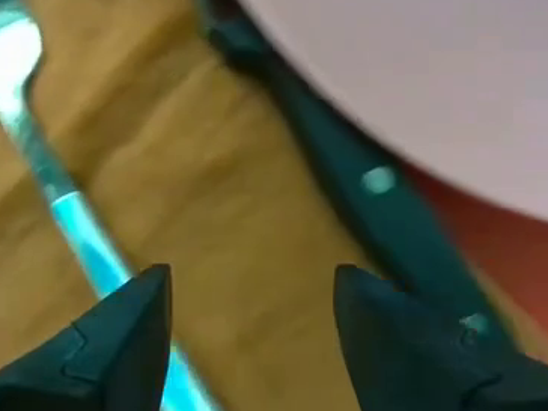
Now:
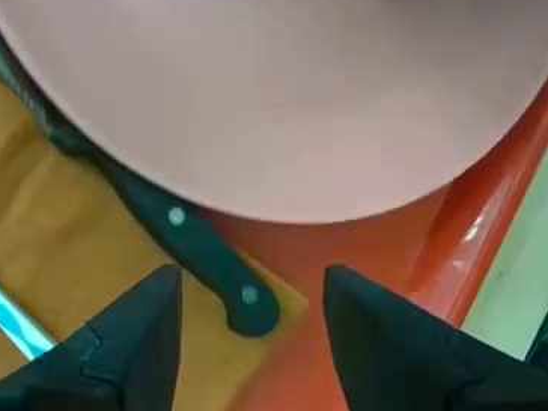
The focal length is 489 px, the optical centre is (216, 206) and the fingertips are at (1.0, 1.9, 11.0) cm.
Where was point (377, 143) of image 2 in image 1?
out of view
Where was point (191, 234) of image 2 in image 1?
[396, 212]
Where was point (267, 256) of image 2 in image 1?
[511, 273]
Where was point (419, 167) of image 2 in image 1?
out of view
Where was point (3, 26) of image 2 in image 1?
out of view
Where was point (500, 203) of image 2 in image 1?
out of view
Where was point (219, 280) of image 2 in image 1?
[425, 288]
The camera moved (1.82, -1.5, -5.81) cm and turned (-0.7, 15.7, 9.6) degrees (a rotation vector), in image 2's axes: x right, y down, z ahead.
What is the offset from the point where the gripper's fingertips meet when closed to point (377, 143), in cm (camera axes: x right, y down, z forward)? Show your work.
Same point in image 1: out of view, so can't triangulate
Depth ≈ 20.1 cm
Right of the camera = (x - centre x) * depth / focal length = (377 - 216) * 20.1 / 489 = 6.6 cm
Down from the camera = (y - centre y) * depth / focal length = (143 - 206) * 20.1 / 489 = -2.6 cm
Offset = (right, down, depth) - fingertips = (6.6, -2.6, 20.1) - (1.0, 1.9, 11.0) = (5.6, -4.5, 9.1) cm
Would the fingertips close on that exact spot? no
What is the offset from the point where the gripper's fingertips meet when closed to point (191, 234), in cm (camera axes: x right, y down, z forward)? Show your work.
Same point in image 1: (396, 212)
Lens distortion: small
Without the rotation = (396, 212) rotated by (0.7, -15.7, -9.6) degrees = (253, 188)
Parallax in x = 253 - 191 = 62 px
Pixels from centre = 253 - 216 = 37 px
Depth = (focal length * move right - pixels from centre * move ahead) / parallax = (489 * 1.82 - 37 * (-5.81)) / 62 = (889.98 - (-214.97)) / 62 = 1104.95 / 62 = 17.8 cm
Right of the camera = (x - centre x) * depth / focal length = (191 - 216) * 17.8 / 489 = -0.9 cm
Down from the camera = (y - centre y) * depth / focal length = (234 - 206) * 17.8 / 489 = 1.0 cm
Offset = (right, down, depth) - fingertips = (-0.9, 1.0, 17.8) - (1.0, 1.9, 11.0) = (-1.9, -0.9, 6.8) cm
Would the fingertips close on that exact spot? no
